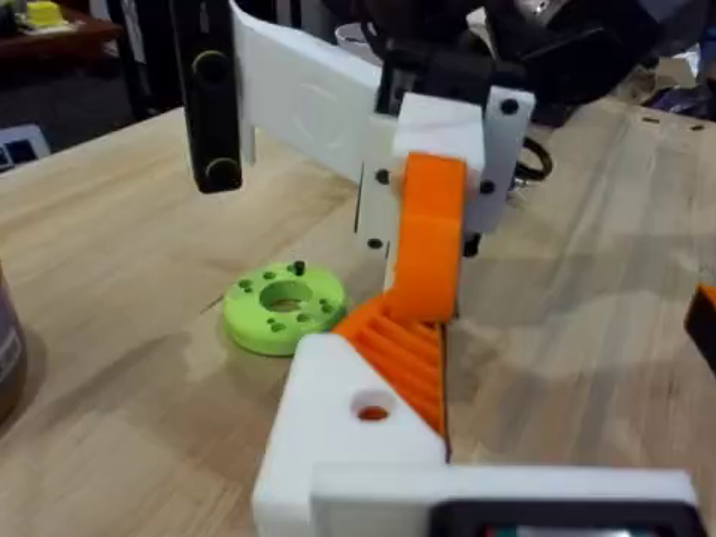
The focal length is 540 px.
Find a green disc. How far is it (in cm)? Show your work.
Location: (284, 303)
Edge pixels: (233, 338), (328, 273)
Size in pixels = sqrt((328 - 233)^2 + (338 - 273)^2) = 115 px
Real size ≈ 8.7 cm
Distance from the camera = focal length * real size / size in pixels = 540 * 8.7 / 115 = 40.9 cm
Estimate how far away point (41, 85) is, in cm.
287.6
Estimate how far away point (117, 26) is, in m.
1.415
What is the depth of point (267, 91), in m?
0.282
